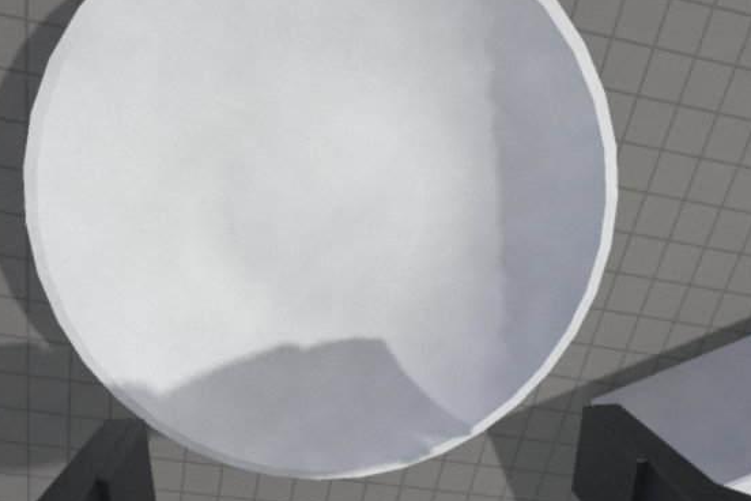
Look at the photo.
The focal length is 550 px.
> How big is the gap between the gripper tips and the bowl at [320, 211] (inches)?
3.2in
> How far is the surface at [513, 305] displaced sideways from the gripper fingers (inches)?
2.0in right
> For alignment with the surface at [468, 31], would you move the gripper left or right?
Right
> Which way, and how far, should the hand shift sideways to be centered on the surface at [392, 33] (inches)?
0.4in right
> gripper pushed 3in where it points... still short of the surface at [468, 31]?
No
> Distance of the surface at [392, 33] from the lens (inches)?
6.0in
